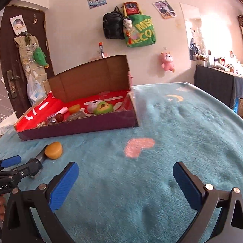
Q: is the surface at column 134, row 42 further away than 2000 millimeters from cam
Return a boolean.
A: False
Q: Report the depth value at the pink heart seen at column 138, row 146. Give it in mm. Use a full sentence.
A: The camera is separated from the pink heart seen at column 138, row 146 by 168 millimeters.
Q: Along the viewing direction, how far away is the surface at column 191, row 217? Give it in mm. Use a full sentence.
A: The z-distance from the camera to the surface at column 191, row 217 is 63 millimeters.
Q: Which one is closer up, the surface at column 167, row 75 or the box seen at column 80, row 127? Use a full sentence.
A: In this photo, of the surface at column 167, row 75 and the box seen at column 80, row 127, the one closer to the camera is the box seen at column 80, row 127.
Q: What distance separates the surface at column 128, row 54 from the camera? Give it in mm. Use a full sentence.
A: In this image, the depth of the surface at column 128, row 54 is roughly 1132 millimeters.
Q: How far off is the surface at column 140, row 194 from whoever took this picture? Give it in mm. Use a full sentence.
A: The range from the camera to the surface at column 140, row 194 is 102 millimeters.
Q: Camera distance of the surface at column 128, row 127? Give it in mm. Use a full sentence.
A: The surface at column 128, row 127 is at a depth of 216 millimeters.
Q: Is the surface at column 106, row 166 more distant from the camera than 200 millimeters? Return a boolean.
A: False
